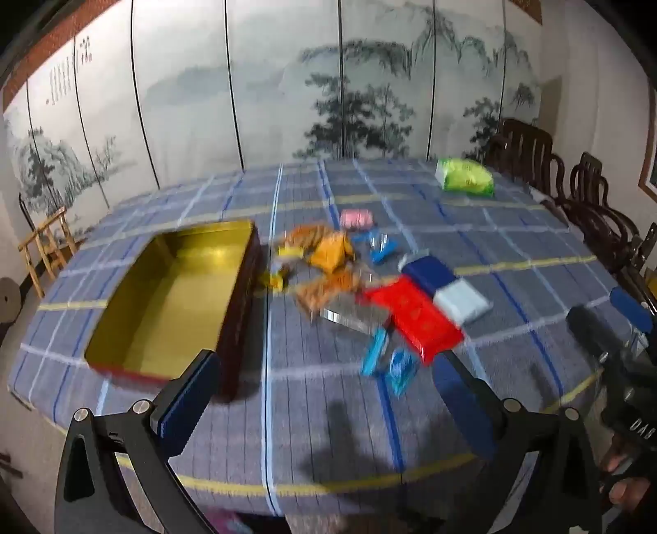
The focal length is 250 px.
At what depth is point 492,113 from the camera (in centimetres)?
102.4

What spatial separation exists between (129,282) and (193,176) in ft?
3.502

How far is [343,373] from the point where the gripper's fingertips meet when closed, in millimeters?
104

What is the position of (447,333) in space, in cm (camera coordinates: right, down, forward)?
(12.4, 5.5, 23.4)

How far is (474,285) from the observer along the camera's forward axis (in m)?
0.300

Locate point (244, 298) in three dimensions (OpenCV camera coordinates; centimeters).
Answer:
(-8.8, 2.1, 26.1)

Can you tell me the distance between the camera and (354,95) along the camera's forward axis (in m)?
0.932

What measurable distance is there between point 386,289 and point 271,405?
17.5cm

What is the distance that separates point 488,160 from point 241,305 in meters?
1.584

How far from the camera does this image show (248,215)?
1.506ft

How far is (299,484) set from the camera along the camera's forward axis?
144 mm

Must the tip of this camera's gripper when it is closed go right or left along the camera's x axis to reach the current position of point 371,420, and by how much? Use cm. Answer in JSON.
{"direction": "right", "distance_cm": 3.7}

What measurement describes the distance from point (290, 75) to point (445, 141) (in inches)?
35.18

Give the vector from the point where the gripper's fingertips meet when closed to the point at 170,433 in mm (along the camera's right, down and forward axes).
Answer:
(-49, 14, -74)

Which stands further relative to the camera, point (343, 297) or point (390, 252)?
point (390, 252)

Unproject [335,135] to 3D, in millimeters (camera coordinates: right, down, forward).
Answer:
(42, -679, 1061)

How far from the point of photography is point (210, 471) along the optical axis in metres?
0.146

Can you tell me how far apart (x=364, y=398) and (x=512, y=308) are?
0.230 m

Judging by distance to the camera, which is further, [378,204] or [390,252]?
[378,204]

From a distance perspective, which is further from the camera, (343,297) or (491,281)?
(491,281)

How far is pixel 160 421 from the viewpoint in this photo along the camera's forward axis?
0.183 feet

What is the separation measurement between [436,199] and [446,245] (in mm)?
192

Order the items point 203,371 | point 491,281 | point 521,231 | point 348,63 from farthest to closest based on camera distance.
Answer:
1. point 348,63
2. point 521,231
3. point 491,281
4. point 203,371

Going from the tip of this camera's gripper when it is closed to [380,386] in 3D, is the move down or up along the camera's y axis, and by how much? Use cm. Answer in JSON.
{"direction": "down", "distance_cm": 6.1}

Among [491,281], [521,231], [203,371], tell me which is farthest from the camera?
[521,231]

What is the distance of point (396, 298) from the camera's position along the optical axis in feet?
0.896

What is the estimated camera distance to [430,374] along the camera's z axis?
213 millimetres
